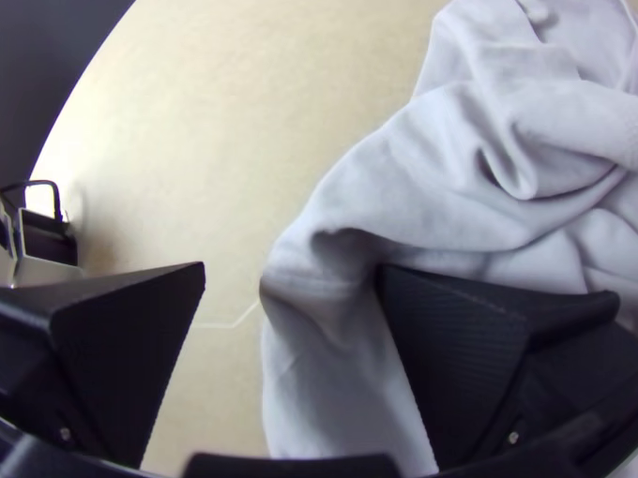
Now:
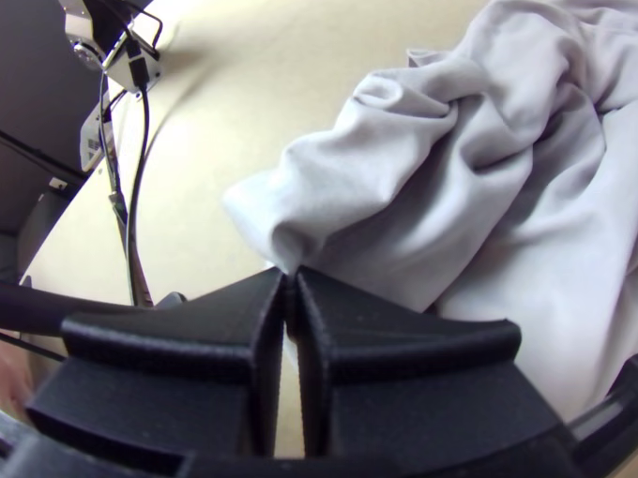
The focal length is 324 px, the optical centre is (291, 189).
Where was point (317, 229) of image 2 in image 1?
moved
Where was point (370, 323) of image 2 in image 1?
on the gripper
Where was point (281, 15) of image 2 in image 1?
[259, 192]
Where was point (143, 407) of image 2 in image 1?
on the gripper
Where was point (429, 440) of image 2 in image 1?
on the gripper
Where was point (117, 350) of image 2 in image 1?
on the gripper
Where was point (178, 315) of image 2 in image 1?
on the gripper
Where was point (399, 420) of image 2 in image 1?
on the gripper
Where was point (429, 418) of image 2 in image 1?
on the gripper
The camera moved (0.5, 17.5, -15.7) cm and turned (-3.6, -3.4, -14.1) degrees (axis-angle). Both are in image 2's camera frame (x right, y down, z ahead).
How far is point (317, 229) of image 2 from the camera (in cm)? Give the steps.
Match in image 1: it moved, so can't triangulate
Estimated depth ≈ 10.8 cm
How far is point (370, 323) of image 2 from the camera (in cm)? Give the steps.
Match in image 1: it moves with the camera, so can't triangulate
Estimated depth ≈ 5.3 cm
